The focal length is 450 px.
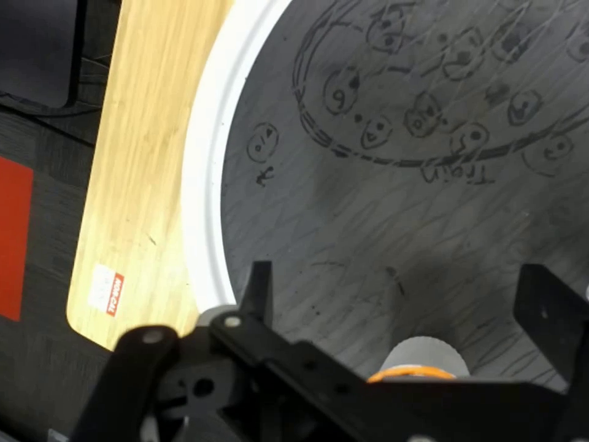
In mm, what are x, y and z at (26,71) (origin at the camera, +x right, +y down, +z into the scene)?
(-327, -183, 566)

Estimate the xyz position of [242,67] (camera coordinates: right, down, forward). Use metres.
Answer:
(-0.022, -0.064, 0.191)

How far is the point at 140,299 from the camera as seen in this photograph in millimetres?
467

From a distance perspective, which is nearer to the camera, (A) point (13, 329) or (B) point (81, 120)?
(B) point (81, 120)

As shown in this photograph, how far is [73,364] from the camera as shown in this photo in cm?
176.6

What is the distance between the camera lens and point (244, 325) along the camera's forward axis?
0.11m

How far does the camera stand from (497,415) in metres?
0.08

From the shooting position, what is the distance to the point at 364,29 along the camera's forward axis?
174 mm

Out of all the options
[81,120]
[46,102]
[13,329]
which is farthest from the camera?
[13,329]

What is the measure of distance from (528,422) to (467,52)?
0.13 metres

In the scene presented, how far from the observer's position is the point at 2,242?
1.69 m

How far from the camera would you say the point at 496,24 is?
0.16 m

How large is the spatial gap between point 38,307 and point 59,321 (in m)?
0.10

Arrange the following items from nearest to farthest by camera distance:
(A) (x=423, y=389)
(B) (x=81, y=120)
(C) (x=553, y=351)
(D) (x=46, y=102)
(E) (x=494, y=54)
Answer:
(A) (x=423, y=389) < (C) (x=553, y=351) < (E) (x=494, y=54) < (D) (x=46, y=102) < (B) (x=81, y=120)

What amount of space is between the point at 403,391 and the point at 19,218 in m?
1.84

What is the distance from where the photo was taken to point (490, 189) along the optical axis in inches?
6.72

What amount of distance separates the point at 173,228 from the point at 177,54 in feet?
0.52

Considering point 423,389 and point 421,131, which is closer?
point 423,389

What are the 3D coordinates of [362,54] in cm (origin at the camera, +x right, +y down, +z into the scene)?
(2.7, -6.5, 17.6)

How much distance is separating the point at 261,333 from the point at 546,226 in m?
0.12

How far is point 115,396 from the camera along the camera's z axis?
89 millimetres

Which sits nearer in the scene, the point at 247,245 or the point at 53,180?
the point at 247,245

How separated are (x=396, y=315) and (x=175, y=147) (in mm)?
293
